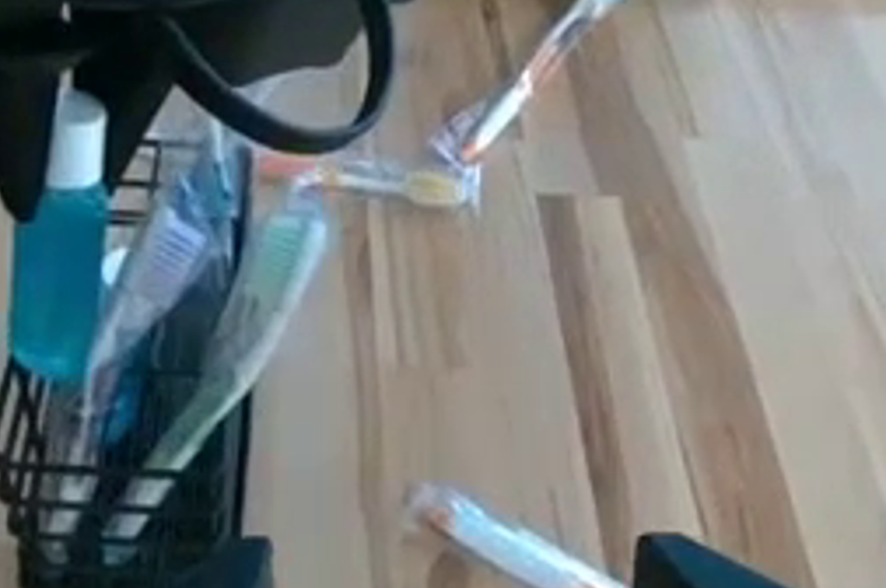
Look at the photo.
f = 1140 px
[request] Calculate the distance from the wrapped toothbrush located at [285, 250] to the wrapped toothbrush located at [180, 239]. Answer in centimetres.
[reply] 3.1 centimeters
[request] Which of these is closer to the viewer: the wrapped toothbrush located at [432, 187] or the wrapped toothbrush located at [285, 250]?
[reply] the wrapped toothbrush located at [285, 250]
